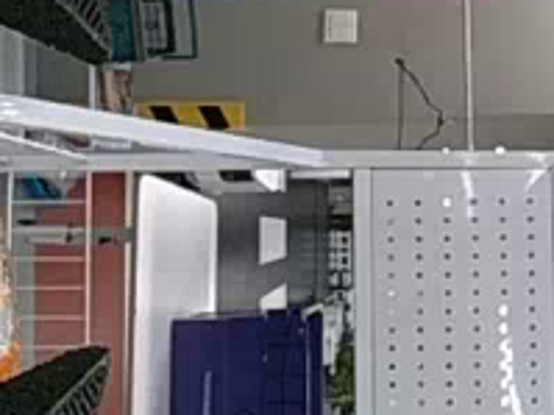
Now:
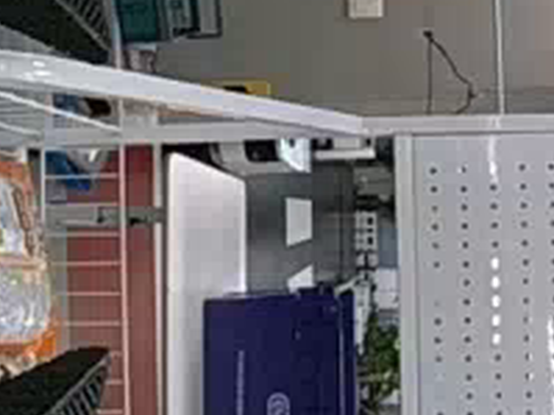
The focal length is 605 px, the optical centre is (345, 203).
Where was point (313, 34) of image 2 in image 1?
[288, 58]
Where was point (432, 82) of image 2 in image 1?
[403, 108]
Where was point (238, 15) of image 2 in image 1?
[214, 37]
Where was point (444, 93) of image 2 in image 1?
[414, 119]
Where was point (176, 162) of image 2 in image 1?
[148, 184]
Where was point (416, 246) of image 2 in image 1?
[372, 276]
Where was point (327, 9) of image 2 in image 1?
[302, 34]
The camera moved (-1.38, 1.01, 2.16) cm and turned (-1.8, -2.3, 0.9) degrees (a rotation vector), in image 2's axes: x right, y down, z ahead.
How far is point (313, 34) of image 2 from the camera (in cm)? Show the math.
Same point in image 1: (288, 58)
Lens distortion: small
Corrected for the turn = (288, 58) rotated by (1.8, 2.3, -0.9) degrees = (310, 39)
Shift in y = 39 - 34 = 5 px, too small to triangulate
Depth ≈ 225.4 cm
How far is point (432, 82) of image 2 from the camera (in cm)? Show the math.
Same point in image 1: (403, 108)
Lens distortion: small
Corrected for the turn = (403, 108) rotated by (1.8, 2.3, -0.9) degrees = (426, 87)
Shift in x = 426 - 432 = -6 px, too small to triangulate
Depth ≈ 220.5 cm
